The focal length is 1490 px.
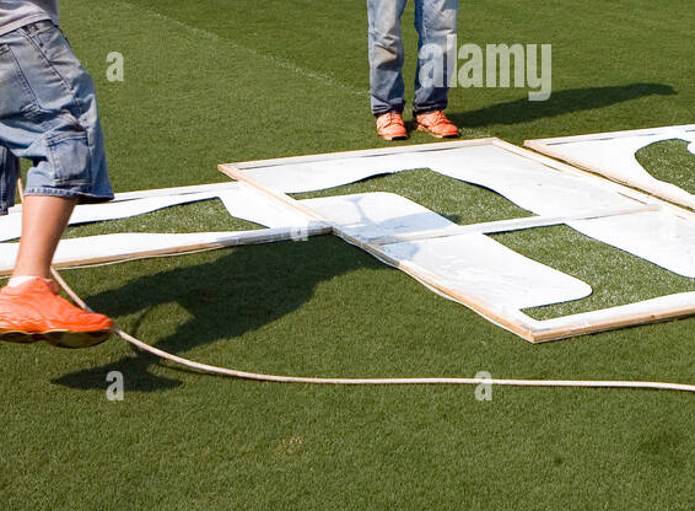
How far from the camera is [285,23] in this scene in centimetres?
1069

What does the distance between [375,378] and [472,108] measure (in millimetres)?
4143

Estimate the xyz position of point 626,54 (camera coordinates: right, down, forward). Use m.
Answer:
(1.93, -1.38, 10.10)

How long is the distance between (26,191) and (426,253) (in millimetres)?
1863

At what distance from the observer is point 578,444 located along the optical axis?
14.7ft

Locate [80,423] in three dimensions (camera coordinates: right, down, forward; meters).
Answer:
(-0.81, 0.50, 4.68)

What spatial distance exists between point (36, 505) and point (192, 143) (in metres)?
3.83

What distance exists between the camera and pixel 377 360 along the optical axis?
16.7ft

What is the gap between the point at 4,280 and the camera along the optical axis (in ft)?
18.9

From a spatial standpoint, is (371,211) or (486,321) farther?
(371,211)

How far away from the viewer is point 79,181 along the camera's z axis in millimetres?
4811

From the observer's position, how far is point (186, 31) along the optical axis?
10.4 meters

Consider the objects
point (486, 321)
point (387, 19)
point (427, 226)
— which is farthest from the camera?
point (387, 19)

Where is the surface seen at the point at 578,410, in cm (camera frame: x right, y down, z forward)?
(73, 49, 470)

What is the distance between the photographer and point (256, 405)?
4.77 meters

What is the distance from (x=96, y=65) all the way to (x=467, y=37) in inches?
102

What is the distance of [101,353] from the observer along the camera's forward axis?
5.21 meters

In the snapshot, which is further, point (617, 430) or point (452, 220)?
point (452, 220)

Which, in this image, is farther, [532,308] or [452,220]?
[452,220]

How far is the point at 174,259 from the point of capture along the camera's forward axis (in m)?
6.13

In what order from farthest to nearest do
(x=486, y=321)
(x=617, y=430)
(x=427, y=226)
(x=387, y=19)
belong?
(x=387, y=19)
(x=427, y=226)
(x=486, y=321)
(x=617, y=430)

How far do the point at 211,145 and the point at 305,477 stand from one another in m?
3.70

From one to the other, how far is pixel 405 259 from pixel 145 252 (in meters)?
1.06
